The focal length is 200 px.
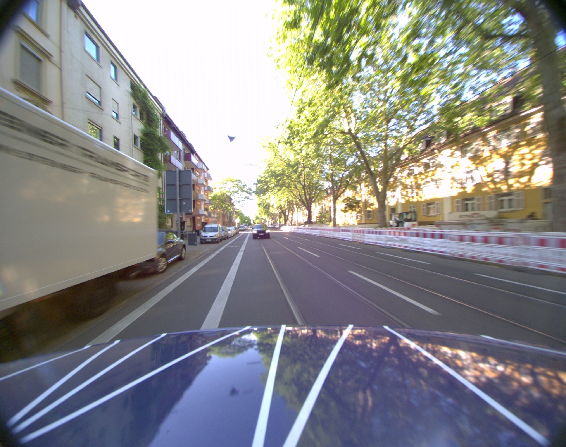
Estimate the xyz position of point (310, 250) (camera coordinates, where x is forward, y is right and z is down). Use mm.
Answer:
(12736, 1686, 1559)

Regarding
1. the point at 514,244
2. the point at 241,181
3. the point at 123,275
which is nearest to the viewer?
the point at 123,275

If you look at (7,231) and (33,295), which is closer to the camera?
(7,231)

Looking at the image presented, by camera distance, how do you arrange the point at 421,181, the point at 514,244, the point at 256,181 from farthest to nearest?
the point at 256,181
the point at 421,181
the point at 514,244

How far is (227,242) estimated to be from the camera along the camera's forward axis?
63.9 feet

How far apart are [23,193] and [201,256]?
9.29 meters

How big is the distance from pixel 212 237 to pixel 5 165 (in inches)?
622

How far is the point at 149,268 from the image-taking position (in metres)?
5.39

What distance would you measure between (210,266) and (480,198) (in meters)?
26.1

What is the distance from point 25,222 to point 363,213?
43.9 m

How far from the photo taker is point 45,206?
2.61 meters

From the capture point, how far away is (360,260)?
8997 mm

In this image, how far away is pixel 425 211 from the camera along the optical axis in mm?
26628

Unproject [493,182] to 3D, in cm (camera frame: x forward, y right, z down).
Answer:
(1896, 1994, -416)

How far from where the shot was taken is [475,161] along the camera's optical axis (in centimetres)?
2050

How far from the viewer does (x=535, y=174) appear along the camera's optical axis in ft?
52.7

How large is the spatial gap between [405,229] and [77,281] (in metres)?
21.5

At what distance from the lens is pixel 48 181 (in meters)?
2.64

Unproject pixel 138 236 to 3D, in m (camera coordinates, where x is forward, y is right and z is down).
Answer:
(4.72, -3.46, 0.24)

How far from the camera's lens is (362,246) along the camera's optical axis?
47.3 feet

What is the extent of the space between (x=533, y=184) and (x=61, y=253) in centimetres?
2734

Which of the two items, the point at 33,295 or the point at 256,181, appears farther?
the point at 256,181
